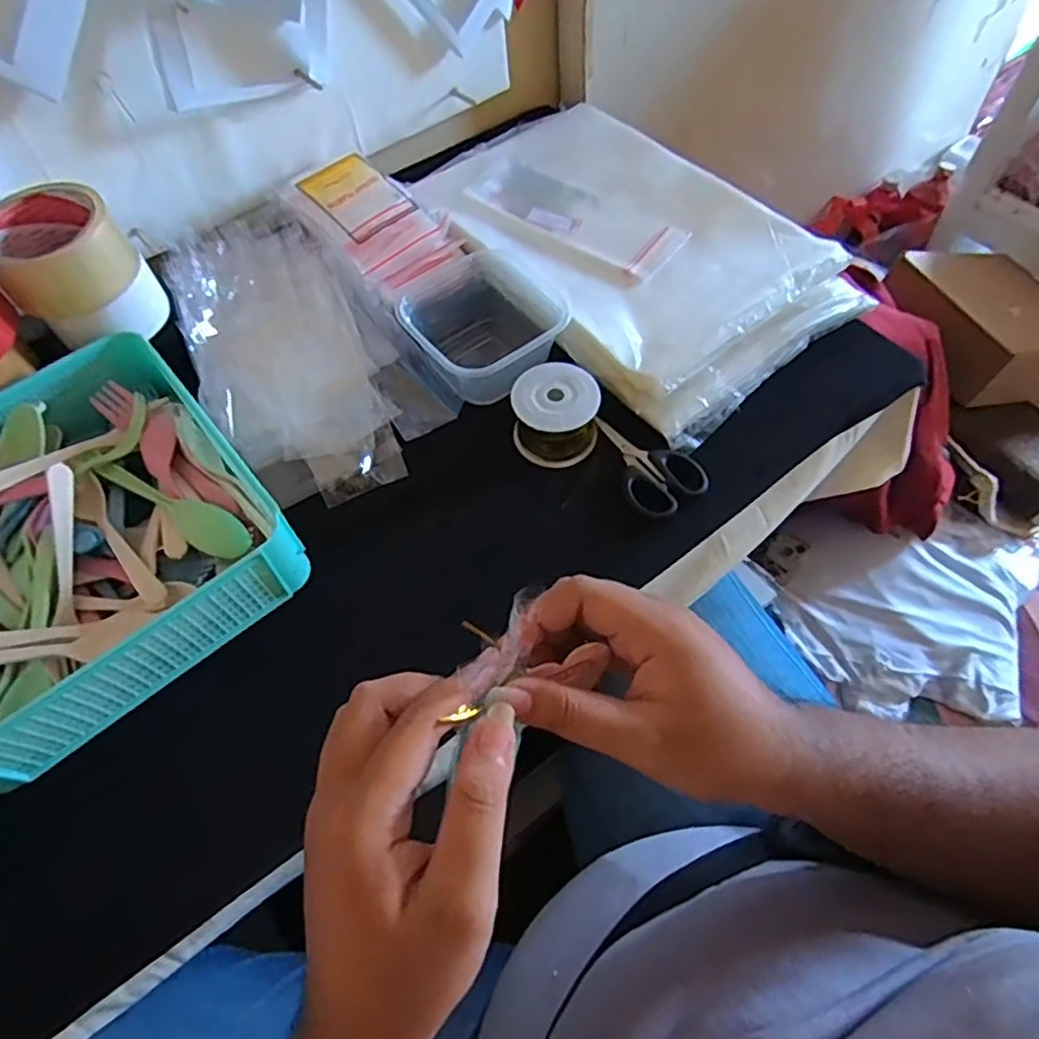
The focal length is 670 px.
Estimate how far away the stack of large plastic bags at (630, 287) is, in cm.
62.2
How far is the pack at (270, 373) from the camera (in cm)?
57.2
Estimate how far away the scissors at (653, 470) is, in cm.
52.5
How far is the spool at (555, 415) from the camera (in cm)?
52.7
